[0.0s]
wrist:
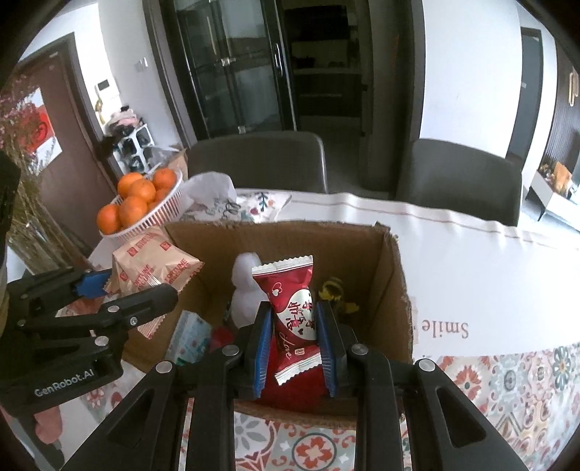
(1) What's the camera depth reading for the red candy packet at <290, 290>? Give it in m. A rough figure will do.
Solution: around 0.11 metres
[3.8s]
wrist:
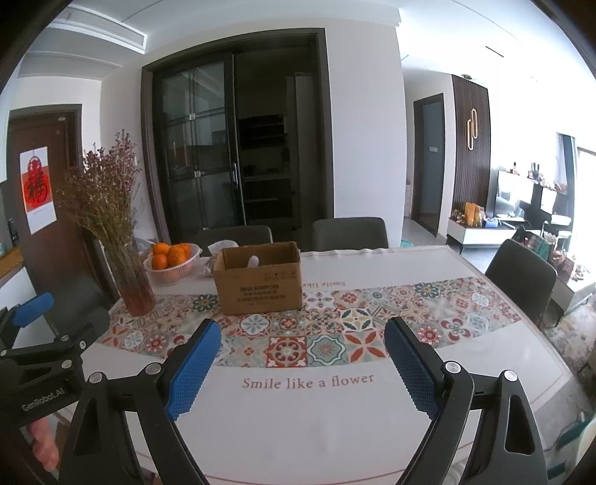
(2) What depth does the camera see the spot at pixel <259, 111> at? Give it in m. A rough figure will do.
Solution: around 1.67 metres
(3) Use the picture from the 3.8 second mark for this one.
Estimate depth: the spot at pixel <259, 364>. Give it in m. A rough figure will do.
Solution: around 0.48 metres
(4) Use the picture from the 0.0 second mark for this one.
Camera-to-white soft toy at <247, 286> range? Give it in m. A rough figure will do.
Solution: around 0.22 metres
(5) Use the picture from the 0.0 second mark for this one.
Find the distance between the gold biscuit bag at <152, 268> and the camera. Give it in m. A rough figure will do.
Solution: around 0.12 metres
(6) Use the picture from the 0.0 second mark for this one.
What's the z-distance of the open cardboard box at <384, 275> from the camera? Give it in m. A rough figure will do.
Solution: around 0.18 metres
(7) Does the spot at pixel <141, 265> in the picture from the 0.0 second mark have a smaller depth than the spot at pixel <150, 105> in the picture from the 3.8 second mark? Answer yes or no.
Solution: yes
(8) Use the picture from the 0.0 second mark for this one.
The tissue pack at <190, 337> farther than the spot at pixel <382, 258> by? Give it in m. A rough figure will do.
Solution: around 0.04 metres
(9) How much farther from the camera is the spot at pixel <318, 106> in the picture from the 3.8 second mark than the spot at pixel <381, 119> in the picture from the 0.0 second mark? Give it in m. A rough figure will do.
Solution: 0.43 metres
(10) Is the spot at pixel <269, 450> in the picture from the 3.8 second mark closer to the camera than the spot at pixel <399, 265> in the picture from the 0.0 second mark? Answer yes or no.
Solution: no
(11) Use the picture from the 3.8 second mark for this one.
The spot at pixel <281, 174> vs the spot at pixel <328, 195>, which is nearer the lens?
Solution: the spot at pixel <328, 195>
